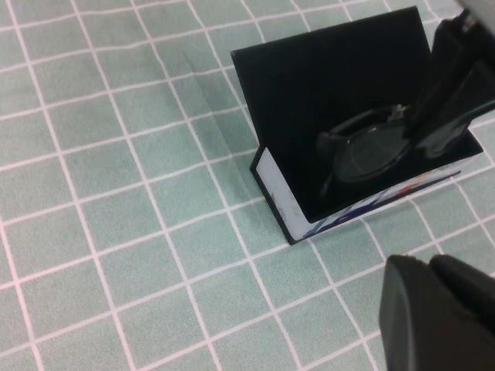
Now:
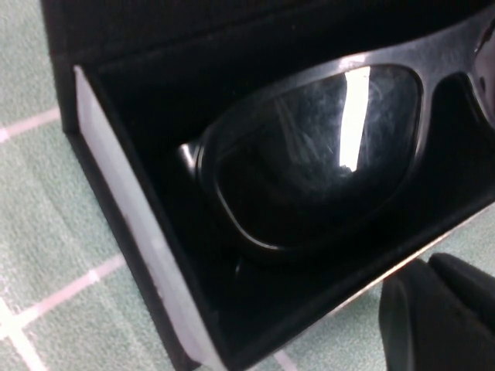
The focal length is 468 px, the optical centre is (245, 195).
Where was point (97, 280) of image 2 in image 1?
[253, 203]
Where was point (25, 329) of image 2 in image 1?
[231, 211]
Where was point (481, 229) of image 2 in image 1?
[400, 219]
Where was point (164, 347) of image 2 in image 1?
[271, 228]
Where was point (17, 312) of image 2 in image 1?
[229, 206]
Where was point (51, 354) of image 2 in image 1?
[237, 220]
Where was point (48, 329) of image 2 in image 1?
[237, 213]
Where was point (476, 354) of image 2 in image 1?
on the gripper
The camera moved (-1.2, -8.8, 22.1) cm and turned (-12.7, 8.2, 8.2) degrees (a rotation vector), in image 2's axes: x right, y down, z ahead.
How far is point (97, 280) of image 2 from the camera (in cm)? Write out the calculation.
Same point in image 1: (253, 203)
Lens distortion: small
Corrected for the turn = (253, 203) rotated by (12.7, -8.2, -8.2) degrees = (179, 101)
Parallax in y = 101 - 280 = -179 px
Pixels from centre = 101 - 195 = -94 px
Depth = (focal length * move down - pixels from centre * move ahead) / parallax = (468 * (-8.8) - (-94) * 22.1) / (-179) = (-4118.4 - (-2077.4)) / (-179) = -2041 / (-179) = 11.4 cm
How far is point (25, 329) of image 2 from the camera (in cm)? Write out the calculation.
Same point in image 1: (231, 211)
Lens distortion: small
Corrected for the turn = (231, 211) rotated by (12.7, -8.2, -8.2) degrees = (157, 113)
Parallax in y = 113 - 329 = -216 px
Pixels from centre = 113 - 195 = -82 px
Depth = (focal length * move down - pixels from centre * move ahead) / parallax = (468 * (-8.8) - (-82) * 22.1) / (-216) = (-4118.4 - (-1812.2)) / (-216) = -2306.2 / (-216) = 10.7 cm
